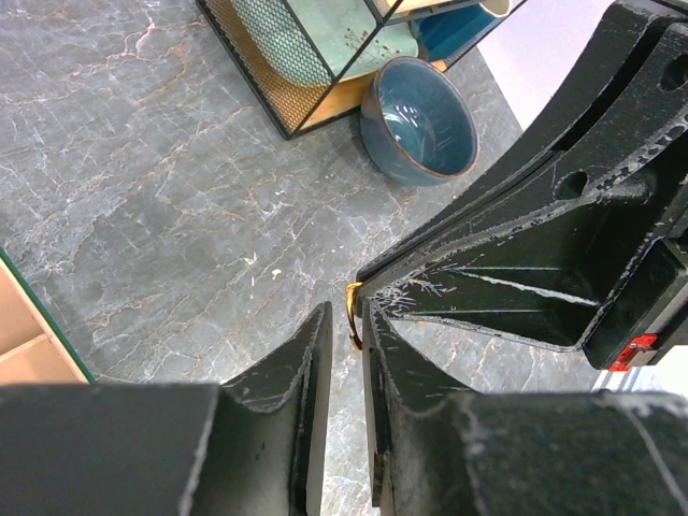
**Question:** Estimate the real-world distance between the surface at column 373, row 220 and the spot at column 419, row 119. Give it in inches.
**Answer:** 5.7 in

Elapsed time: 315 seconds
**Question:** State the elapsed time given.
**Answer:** 315 seconds

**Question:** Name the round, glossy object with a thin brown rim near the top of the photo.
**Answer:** A blue ceramic bowl or cup

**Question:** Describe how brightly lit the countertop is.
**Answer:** Brightly and fairly evenly lit

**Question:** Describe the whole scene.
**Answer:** Black gripper parts reach over a grey, marble-patterned surface with pale veins. Near the top are a glossy blue vessel and a black mesh rack holding pale green and blue items. Part of a tan container with a green edge shows at the left.

